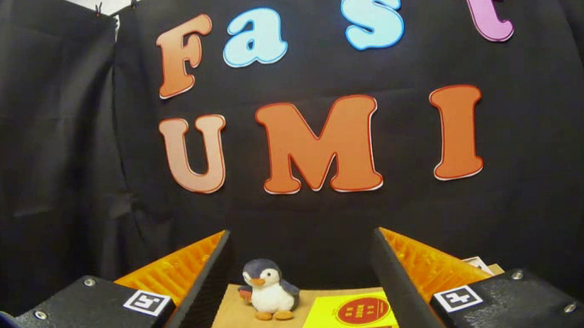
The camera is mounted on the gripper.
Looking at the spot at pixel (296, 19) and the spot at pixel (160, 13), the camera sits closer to the spot at pixel (296, 19).
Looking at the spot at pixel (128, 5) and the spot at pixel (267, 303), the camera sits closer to the spot at pixel (267, 303).
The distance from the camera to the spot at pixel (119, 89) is 40.7 inches.
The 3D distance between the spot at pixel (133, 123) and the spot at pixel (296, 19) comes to 32.0 inches.
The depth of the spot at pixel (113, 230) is 38.2 inches.
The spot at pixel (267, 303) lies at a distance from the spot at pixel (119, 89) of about 44.3 inches.
